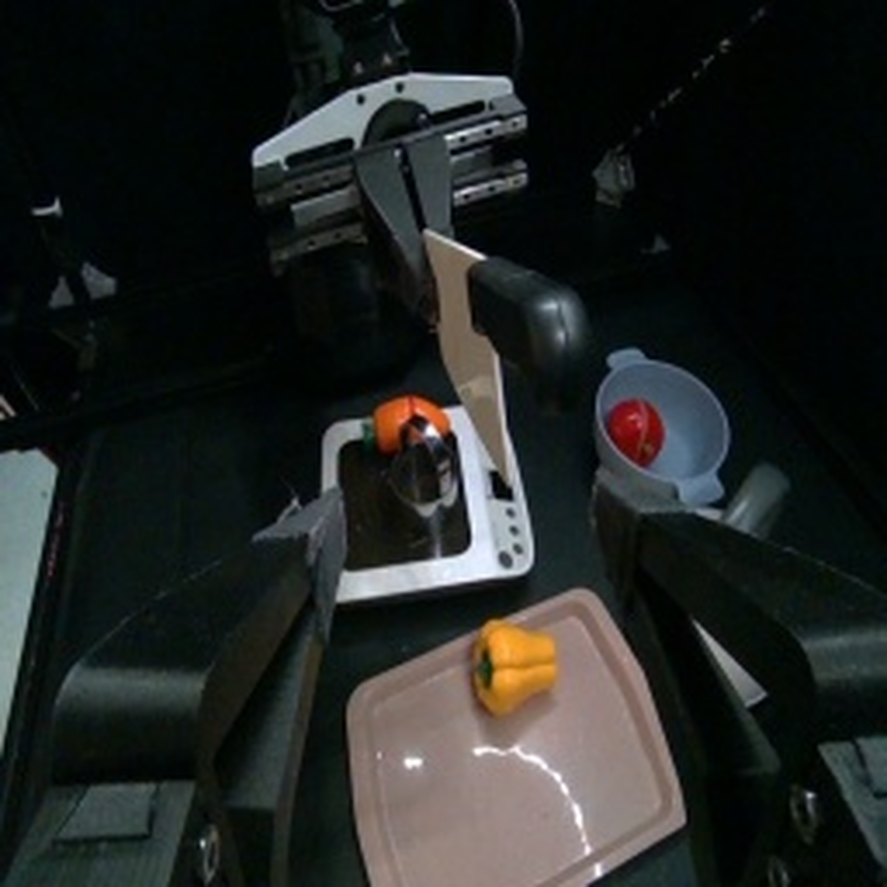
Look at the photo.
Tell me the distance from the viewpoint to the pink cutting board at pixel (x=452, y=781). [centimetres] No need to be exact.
approximately 38 cm
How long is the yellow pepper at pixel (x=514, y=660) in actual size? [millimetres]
approximately 62 mm
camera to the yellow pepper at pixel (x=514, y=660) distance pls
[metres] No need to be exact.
approximately 0.39 m
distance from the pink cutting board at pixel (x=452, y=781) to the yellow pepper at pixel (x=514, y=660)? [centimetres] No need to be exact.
approximately 8 cm
